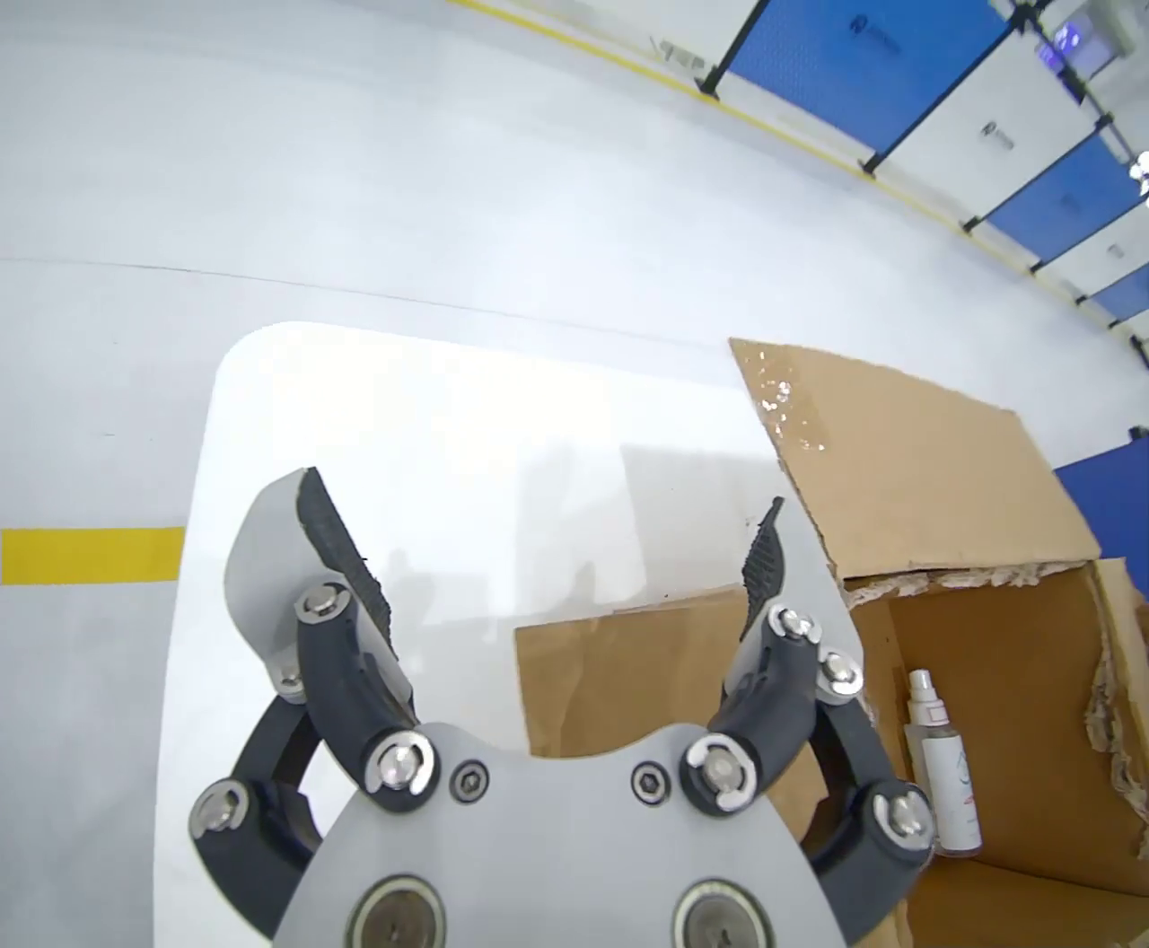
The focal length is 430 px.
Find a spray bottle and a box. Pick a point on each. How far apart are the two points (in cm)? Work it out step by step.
Spray bottle: pixel (937, 762), depth ≈ 31.5 cm
Box: pixel (916, 465), depth ≈ 19.9 cm
Difference in the image plane ≈ 26.5 cm
Depth difference = 31.5 − 19.9 = 11.6 cm
Straight-line distance = √(difference in the image plane² + depth difference²) = √(26.5² + 11.6²) = 28.9 cm
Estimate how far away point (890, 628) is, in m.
0.39
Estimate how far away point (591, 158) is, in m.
1.61
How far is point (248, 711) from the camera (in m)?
0.20
